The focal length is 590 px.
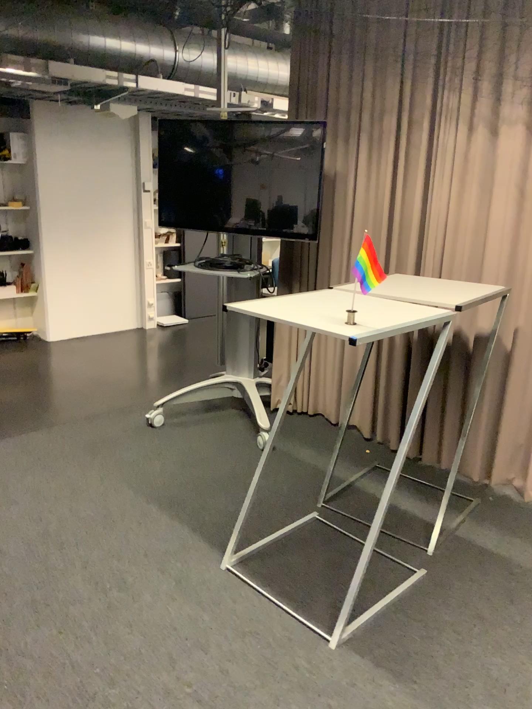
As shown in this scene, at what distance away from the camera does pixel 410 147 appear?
314cm

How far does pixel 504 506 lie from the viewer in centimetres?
294

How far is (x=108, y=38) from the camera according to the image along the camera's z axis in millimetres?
4078

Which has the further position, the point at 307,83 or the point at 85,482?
the point at 307,83

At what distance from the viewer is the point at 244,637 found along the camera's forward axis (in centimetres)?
204

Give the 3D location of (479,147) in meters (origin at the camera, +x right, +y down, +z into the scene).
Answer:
(1.04, -0.97, 2.86)

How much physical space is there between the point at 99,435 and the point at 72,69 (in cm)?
237

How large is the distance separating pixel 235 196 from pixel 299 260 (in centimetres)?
57

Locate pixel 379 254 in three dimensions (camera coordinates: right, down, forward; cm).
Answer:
(67, -53, 342)

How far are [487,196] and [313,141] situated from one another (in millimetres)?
1014

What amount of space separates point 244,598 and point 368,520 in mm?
807

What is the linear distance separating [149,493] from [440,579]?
56.2 inches

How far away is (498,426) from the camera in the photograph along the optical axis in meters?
3.06

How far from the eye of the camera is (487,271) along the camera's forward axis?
116 inches

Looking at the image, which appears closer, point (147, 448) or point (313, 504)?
point (313, 504)

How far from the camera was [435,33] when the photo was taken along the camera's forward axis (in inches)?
114

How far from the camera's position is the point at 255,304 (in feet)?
6.86

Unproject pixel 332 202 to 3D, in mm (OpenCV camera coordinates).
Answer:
(425, -909, 3703)

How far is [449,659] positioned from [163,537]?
125cm

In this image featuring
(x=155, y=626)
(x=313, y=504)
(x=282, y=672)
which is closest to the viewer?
(x=282, y=672)

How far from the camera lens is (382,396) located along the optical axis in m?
3.37

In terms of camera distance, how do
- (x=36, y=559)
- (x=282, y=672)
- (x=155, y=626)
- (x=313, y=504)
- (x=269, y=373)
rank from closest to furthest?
(x=282, y=672) < (x=155, y=626) < (x=36, y=559) < (x=313, y=504) < (x=269, y=373)

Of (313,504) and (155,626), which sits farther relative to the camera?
(313,504)
